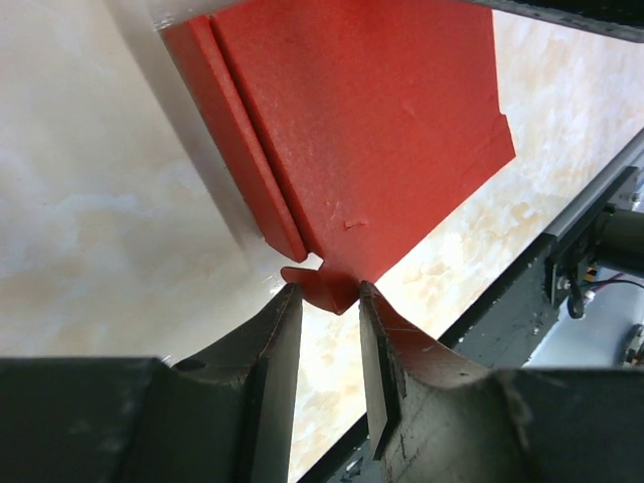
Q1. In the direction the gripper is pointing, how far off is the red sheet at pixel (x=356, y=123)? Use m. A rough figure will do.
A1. 0.03

